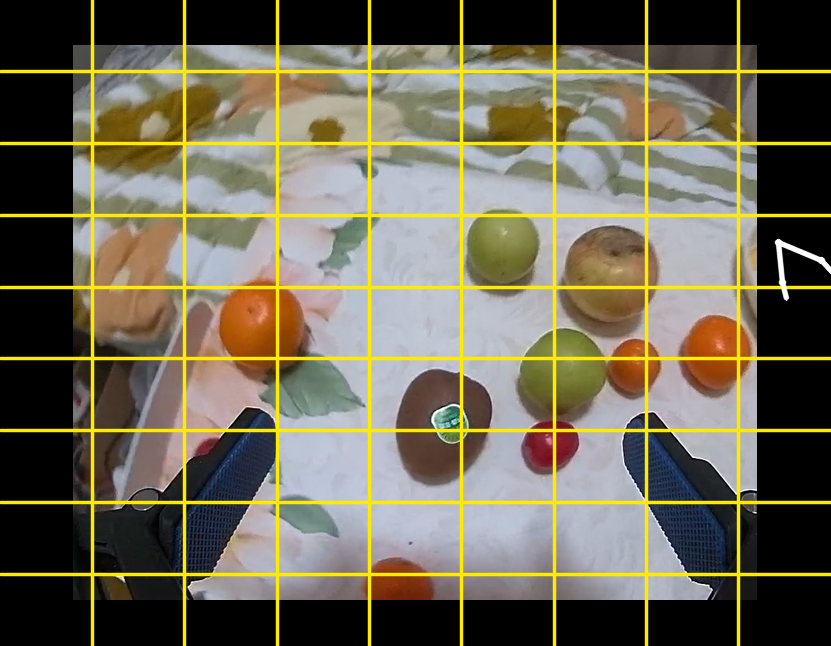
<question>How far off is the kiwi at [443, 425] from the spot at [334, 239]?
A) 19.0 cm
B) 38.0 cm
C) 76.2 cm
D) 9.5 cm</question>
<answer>A)</answer>
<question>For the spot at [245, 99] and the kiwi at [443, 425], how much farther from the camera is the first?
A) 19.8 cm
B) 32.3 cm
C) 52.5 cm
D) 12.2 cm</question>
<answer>C)</answer>
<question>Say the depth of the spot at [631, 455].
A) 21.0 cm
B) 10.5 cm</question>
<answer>B)</answer>
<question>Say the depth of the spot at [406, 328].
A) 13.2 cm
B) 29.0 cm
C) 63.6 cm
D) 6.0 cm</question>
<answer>B)</answer>
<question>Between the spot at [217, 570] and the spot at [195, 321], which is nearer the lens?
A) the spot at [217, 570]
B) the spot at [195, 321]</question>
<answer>A)</answer>
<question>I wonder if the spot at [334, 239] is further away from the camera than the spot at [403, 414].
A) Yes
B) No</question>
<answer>A)</answer>
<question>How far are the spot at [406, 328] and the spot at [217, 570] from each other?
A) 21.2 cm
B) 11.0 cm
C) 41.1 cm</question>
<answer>A)</answer>
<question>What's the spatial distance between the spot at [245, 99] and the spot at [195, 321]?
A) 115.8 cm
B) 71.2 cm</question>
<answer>B)</answer>
